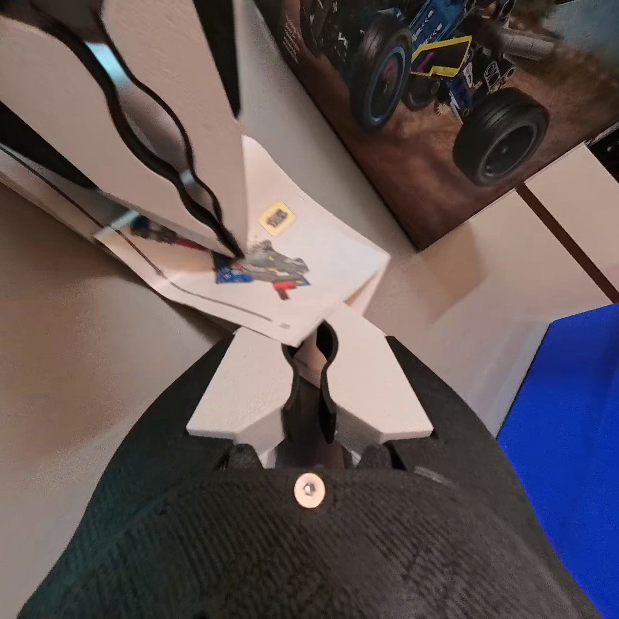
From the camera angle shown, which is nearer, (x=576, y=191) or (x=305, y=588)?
(x=305, y=588)

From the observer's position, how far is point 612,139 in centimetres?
125.6

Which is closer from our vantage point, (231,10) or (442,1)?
(231,10)

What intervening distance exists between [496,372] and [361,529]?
7.31 inches

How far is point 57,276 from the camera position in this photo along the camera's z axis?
0.393ft

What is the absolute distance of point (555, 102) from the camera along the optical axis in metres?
0.102

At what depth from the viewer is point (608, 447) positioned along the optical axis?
0.116 m

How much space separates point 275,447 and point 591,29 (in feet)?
0.663

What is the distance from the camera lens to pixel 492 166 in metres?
0.127

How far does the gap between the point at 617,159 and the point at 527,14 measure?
200.6 cm

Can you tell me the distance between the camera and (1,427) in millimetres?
101

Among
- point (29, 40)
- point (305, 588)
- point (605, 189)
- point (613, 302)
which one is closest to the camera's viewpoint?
point (305, 588)

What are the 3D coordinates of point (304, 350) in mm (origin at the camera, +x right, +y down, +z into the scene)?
(-3, 23, 146)

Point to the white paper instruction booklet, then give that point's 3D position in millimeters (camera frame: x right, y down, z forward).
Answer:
[301, 268], at (-5, -24, 149)

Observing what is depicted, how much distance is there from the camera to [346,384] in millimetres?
76

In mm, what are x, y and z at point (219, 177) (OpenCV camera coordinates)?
(-37, -54, 106)

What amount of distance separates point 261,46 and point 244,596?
0.291 metres

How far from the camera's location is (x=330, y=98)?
18.1 cm
